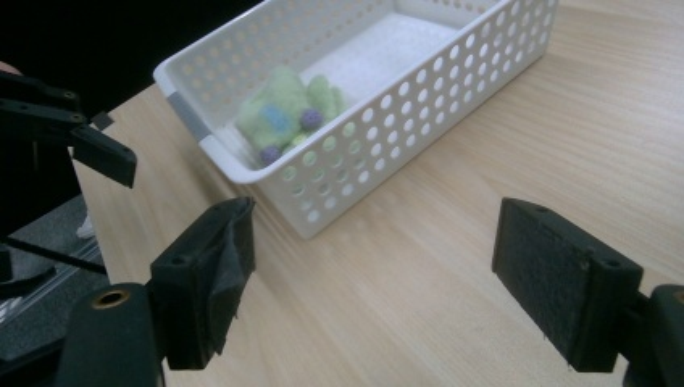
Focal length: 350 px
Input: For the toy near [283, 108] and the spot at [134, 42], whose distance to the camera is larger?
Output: The spot at [134, 42], by depth.
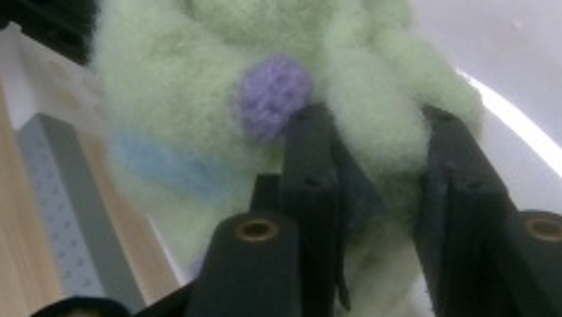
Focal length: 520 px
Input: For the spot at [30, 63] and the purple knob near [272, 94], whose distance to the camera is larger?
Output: The spot at [30, 63], by depth.
